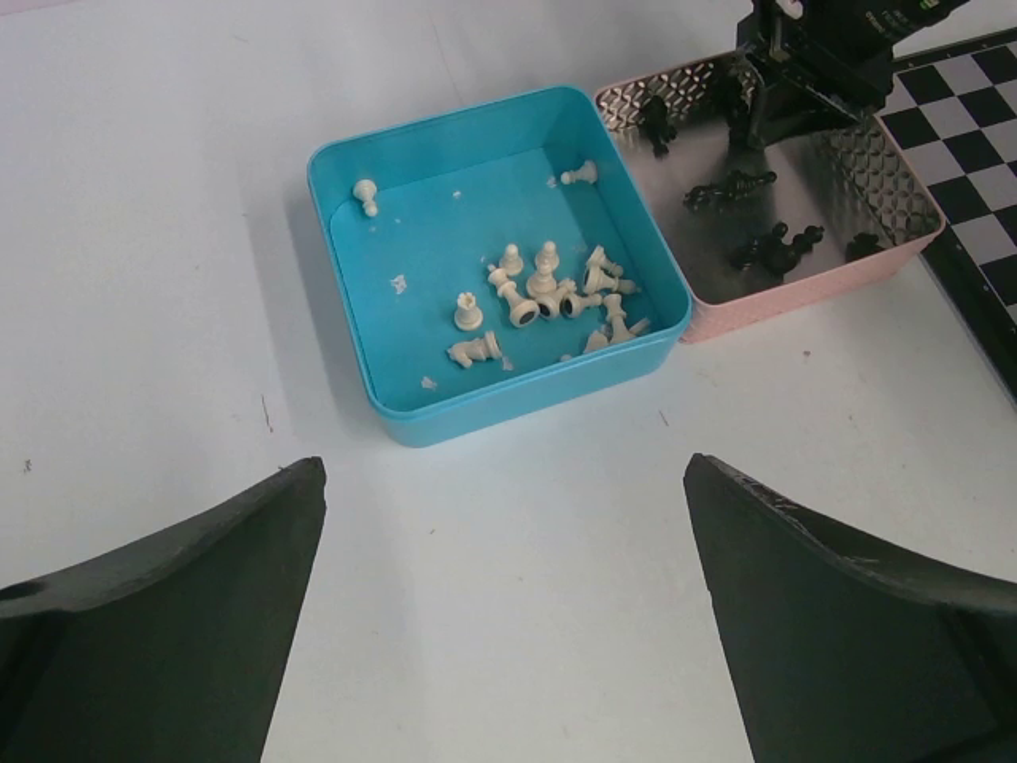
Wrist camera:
**Question:** Should someone behind the camera, looking the same way, grab the chessboard at pixel (x=951, y=107) with their left or right hand if they want to reach across their body?
**Answer:** left

**Question:** If a hook dragged the chessboard at pixel (x=951, y=107) horizontally until it lined up with the picture's centre, would it move left or right?
**Answer:** left

